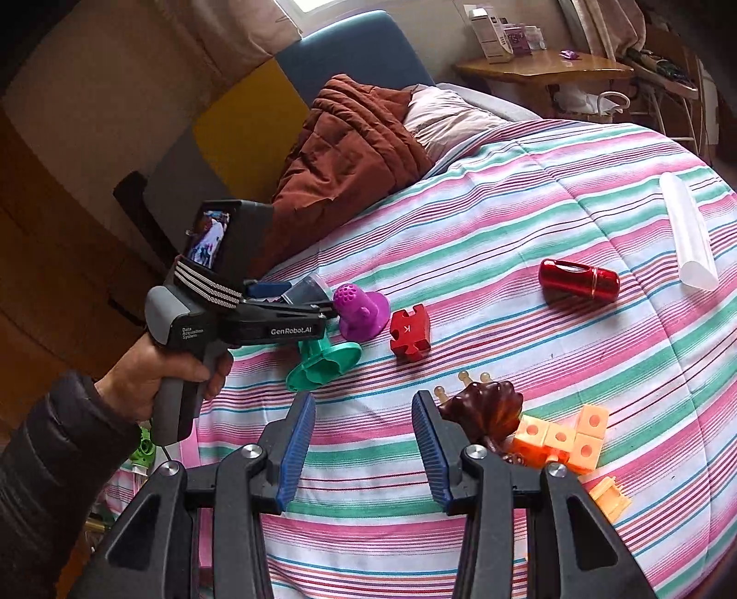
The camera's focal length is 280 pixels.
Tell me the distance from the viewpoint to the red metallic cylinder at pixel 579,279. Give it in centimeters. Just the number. 16.9
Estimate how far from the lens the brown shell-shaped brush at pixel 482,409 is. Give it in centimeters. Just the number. 13.4
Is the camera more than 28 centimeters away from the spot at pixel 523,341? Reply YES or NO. NO
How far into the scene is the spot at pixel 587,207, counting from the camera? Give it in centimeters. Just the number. 21.0
